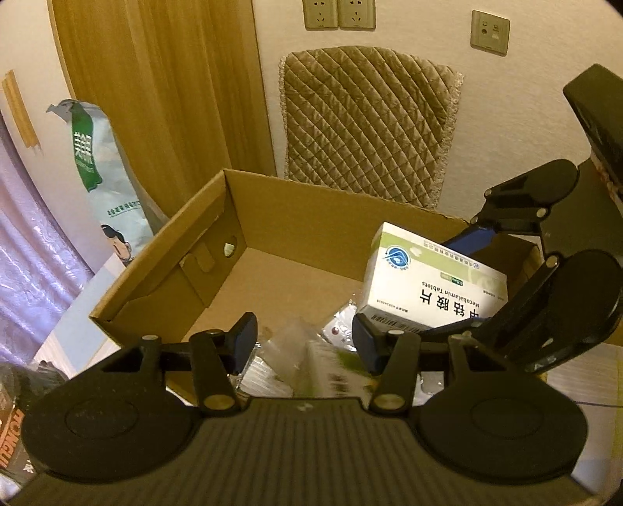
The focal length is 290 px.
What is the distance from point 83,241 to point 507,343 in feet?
3.67

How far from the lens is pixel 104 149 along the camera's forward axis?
7.78 inches

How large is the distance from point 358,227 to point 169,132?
0.42m

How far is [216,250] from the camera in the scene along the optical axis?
0.33 metres

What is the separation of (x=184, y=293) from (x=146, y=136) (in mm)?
321

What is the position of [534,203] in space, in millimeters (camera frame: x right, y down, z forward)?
(148, -29, 142)

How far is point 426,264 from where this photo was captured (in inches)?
7.34

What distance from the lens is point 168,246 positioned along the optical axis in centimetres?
25.1

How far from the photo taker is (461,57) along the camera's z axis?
1.474ft

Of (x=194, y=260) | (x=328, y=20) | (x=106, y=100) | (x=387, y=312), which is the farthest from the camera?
(x=328, y=20)

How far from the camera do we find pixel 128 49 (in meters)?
0.32

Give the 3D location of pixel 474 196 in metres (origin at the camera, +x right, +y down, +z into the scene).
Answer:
(0.453, -0.138, 0.669)

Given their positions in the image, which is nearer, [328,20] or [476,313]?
[476,313]

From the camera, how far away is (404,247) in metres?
0.19

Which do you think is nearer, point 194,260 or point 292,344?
point 292,344

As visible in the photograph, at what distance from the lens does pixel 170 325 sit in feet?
0.92

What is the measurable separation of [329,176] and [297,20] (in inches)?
16.38

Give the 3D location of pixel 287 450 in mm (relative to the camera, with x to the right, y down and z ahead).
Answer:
(-3, 37, 43)

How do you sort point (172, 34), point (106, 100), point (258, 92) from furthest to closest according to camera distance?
point (258, 92) > point (172, 34) > point (106, 100)

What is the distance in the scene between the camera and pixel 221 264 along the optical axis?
0.35 metres

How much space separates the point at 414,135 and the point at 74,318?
0.72 m

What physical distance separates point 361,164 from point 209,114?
0.37 meters

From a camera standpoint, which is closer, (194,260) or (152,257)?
(152,257)
